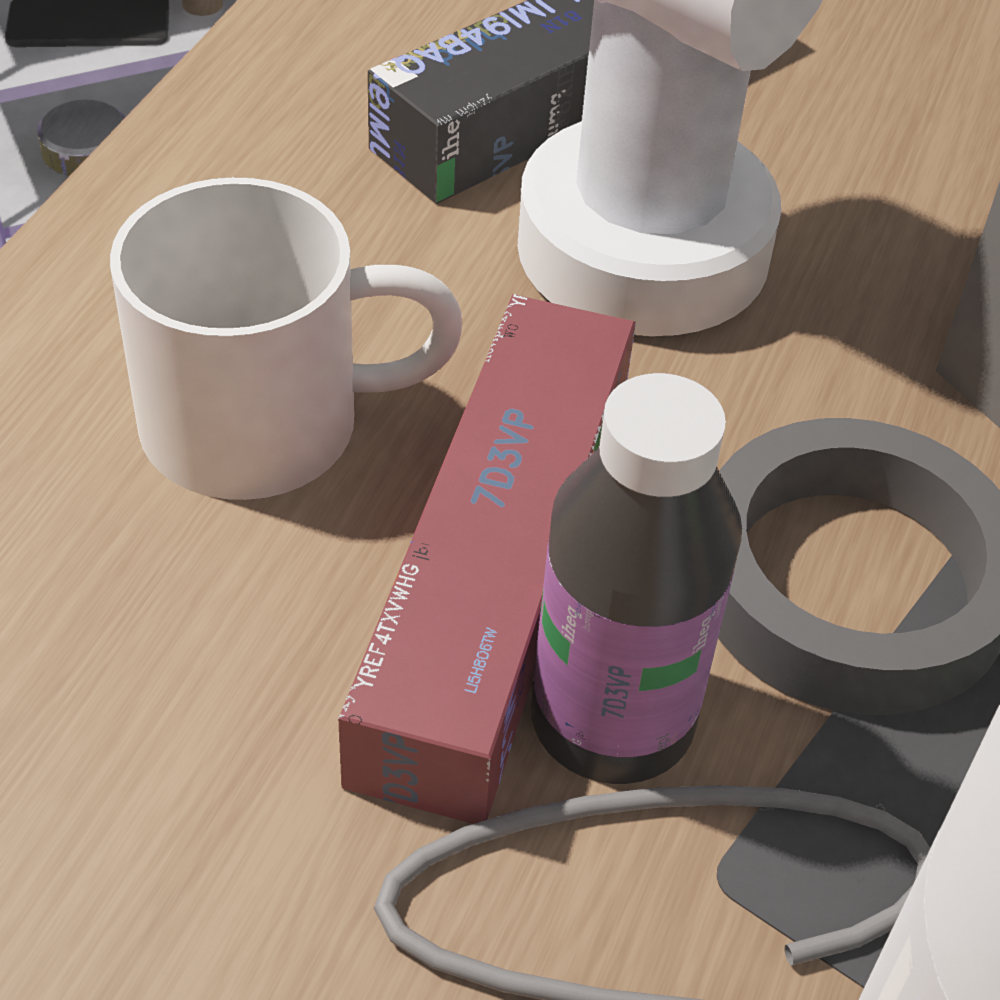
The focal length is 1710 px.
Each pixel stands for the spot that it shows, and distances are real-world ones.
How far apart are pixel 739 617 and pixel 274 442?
15.9cm

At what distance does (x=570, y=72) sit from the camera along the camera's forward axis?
678mm

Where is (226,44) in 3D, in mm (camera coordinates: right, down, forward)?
(-118, -197, 738)

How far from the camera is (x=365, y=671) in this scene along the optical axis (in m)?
0.481

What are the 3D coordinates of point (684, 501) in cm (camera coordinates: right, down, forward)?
(4.6, 0.0, 42.7)

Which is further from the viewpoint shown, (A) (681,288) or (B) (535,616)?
(A) (681,288)

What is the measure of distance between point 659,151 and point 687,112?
18mm

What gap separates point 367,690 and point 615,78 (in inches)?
9.11

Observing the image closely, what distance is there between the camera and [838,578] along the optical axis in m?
0.560

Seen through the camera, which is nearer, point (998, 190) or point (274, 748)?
point (274, 748)

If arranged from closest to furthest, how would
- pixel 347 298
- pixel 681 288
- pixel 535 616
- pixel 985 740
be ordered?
pixel 985 740 → pixel 535 616 → pixel 347 298 → pixel 681 288

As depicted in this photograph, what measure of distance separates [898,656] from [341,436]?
19.8 cm

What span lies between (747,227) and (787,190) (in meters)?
0.080

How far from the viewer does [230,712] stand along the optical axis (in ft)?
1.690

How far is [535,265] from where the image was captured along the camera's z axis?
24.92 inches

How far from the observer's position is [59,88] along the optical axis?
4.930 ft

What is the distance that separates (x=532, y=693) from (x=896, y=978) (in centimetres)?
20.4

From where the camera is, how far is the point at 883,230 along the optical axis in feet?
2.220

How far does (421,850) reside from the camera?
480 mm

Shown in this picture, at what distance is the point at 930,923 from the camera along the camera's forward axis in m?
0.305

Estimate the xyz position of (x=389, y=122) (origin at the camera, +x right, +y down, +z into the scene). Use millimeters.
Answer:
(-43, -148, 671)

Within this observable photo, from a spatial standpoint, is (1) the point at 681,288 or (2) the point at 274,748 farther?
(1) the point at 681,288

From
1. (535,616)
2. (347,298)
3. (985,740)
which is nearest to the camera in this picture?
(985,740)
